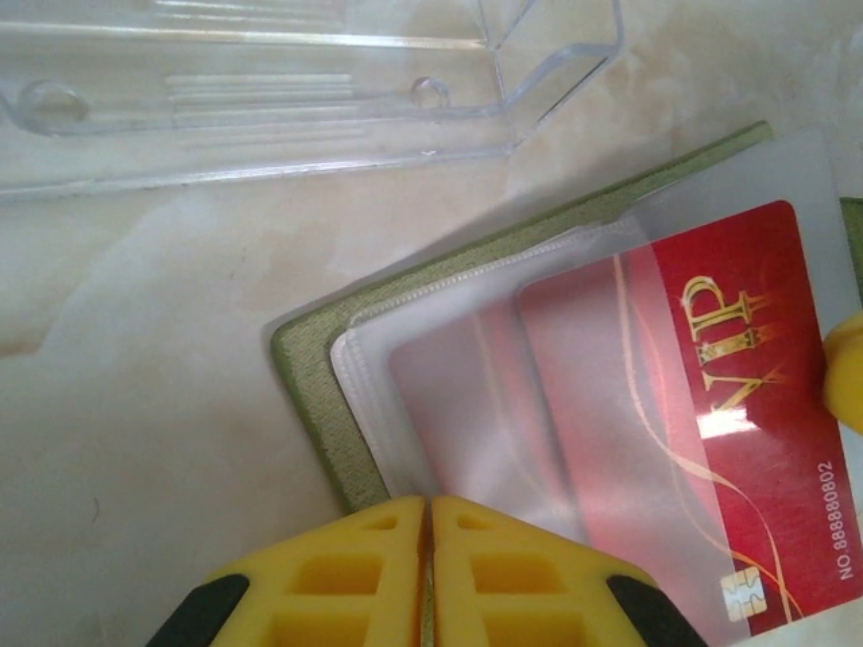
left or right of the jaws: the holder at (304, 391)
Left

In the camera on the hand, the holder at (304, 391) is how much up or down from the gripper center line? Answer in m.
Up: 0.024m

